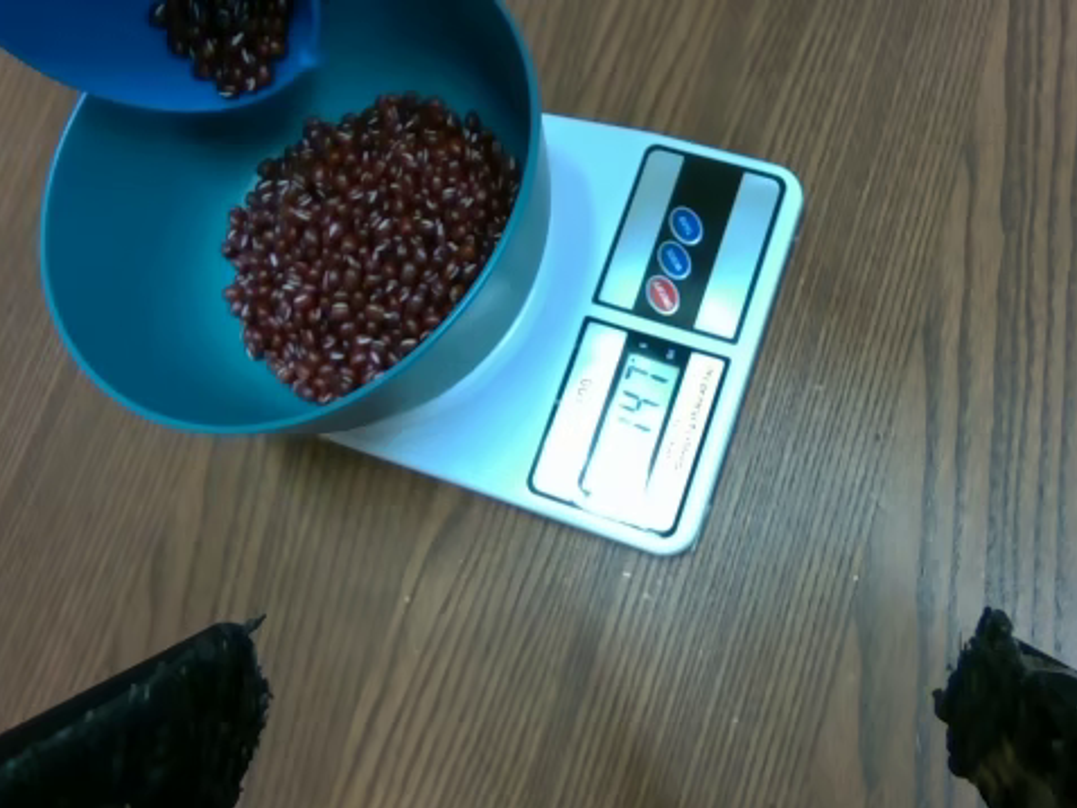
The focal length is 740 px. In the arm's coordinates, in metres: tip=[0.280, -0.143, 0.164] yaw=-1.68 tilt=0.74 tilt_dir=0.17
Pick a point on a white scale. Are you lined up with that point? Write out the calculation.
White scale: at (581, 429)
Spot straight below the gripper: (731, 622)
Gap right in the image ≈ -0.051 m
Gap up in the image ≈ 0.067 m
Image right, in the arm's axes = (cos(yaw), sin(yaw)) = (cos(-1.68), sin(-1.68)) = (-0.109, -0.994)
Image up, in the arm's axes = (-sin(yaw), cos(yaw)) = (0.994, -0.109)
Move = gap right × image right + gap up × image up = -0.051 × (-0.109, -0.994) + 0.067 × (0.994, -0.109) = (0.072, 0.043) m
Target = tip + move = (0.280, -0.143) + (0.072, 0.043) = (0.352, -0.100) m
Distance to move = √(0.072² + 0.043²) = 0.084 m
Lined up (within 0.02 m)? 0.084 ≥ 0.02, so no
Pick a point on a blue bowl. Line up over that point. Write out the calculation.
Blue bowl: at (150, 179)
Spot straight below the gripper: (731, 622)
Gap right in the image ≈ -0.197 m
Gap up in the image ≈ 0.150 m
Image right, in the arm's axes = (cos(yaw), sin(yaw)) = (cos(-1.68), sin(-1.68)) = (-0.109, -0.994)
Image up, in the arm's axes = (-sin(yaw), cos(yaw)) = (0.994, -0.109)
Move = gap right × image right + gap up × image up = -0.197 × (-0.109, -0.994) + 0.150 × (0.994, -0.109) = (0.171, 0.179) m
Target = tip + move = (0.280, -0.143) + (0.171, 0.179) = (0.451, 0.036) m
Distance to move = √(0.171² + 0.179²) = 0.248 m
Lined up before the move (within 0.02 m)? 0.248 ≥ 0.02, so no
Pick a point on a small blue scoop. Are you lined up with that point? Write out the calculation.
Small blue scoop: at (89, 41)
Spot straight below the gripper: (731, 622)
Gap right in the image ≈ -0.192 m
Gap up in the image ≈ 0.179 m
Image right, in the arm's axes = (cos(yaw), sin(yaw)) = (cos(-1.68), sin(-1.68)) = (-0.109, -0.994)
Image up, in the arm's axes = (-sin(yaw), cos(yaw)) = (0.994, -0.109)
Move = gap right × image right + gap up × image up = -0.192 × (-0.109, -0.994) + 0.179 × (0.994, -0.109) = (0.199, 0.171) m
Target = tip + move = (0.280, -0.143) + (0.199, 0.171) = (0.479, 0.028) m
Distance to move = √(0.199² + 0.171²) = 0.262 m
Lined up (within 0.02 m)? 0.262 ≥ 0.02, so no
